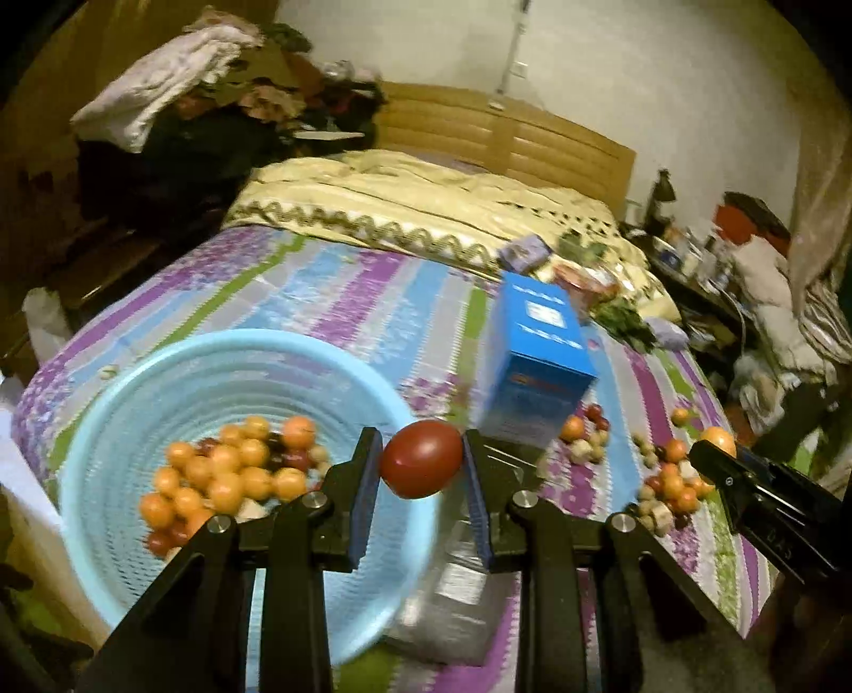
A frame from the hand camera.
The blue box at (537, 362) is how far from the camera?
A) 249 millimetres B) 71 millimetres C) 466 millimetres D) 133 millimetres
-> A
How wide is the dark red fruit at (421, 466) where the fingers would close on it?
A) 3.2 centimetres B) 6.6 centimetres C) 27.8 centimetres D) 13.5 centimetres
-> A
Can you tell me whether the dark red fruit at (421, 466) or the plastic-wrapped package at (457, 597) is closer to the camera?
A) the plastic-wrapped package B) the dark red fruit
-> B
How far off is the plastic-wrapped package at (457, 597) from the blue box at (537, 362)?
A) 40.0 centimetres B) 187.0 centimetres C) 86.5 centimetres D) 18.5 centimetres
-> D
